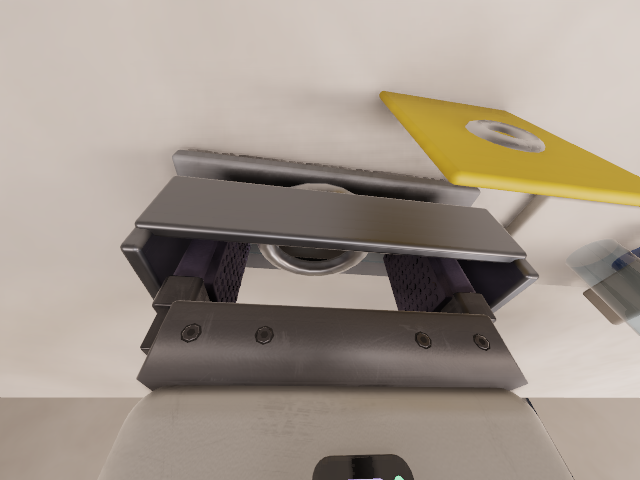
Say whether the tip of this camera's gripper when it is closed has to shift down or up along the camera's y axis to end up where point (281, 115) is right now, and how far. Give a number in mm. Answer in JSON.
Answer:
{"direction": "up", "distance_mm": 49}

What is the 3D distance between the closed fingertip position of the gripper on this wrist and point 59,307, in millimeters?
246

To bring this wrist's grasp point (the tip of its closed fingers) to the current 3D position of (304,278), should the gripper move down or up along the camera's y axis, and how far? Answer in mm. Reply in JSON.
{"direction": "down", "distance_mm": 35}

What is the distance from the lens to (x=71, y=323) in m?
0.221

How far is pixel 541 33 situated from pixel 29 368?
555 mm

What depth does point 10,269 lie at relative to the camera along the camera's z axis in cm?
16.5

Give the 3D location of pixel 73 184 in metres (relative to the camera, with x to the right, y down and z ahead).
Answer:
(-0.128, -0.029, 0.121)

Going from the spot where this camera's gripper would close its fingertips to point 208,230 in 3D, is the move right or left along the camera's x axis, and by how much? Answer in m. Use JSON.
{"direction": "left", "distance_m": 0.036}

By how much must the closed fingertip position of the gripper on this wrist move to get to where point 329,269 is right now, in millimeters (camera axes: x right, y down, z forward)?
(4, 23, 10)

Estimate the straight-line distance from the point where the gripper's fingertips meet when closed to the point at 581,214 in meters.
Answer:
0.148

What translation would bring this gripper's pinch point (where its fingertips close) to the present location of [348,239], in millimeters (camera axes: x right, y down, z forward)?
(8, 5, -54)

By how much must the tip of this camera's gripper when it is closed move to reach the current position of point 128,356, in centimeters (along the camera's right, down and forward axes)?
(-23.2, 14.6, 14.9)

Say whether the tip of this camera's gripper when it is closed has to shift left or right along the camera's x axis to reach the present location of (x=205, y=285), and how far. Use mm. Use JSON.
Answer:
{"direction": "left", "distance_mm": 40}

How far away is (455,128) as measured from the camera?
0.068m

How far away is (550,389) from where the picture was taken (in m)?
0.457

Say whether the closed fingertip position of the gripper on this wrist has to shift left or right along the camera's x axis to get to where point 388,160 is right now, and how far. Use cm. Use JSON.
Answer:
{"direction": "right", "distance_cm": 3.3}

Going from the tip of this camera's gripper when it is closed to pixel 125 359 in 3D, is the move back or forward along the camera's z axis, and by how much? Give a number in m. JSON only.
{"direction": "forward", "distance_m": 0.155}

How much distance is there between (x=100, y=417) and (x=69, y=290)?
3436 millimetres

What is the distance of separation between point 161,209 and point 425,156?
0.116 m

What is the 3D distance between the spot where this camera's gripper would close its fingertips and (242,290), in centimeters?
10.1
